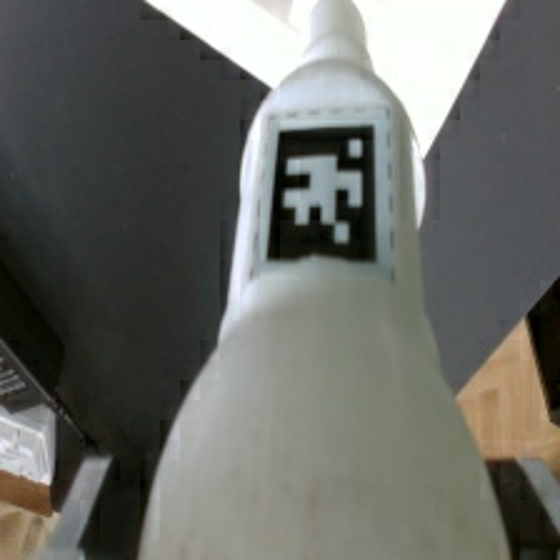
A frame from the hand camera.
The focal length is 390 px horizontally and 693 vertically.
[INFO] the point at column 93, row 366 camera distance: 15.0 in
[INFO] the point at column 26, row 228 depth estimate: 11.9 in
[INFO] range the point at column 183, row 101 to the point at column 506, row 258: 9.3 in
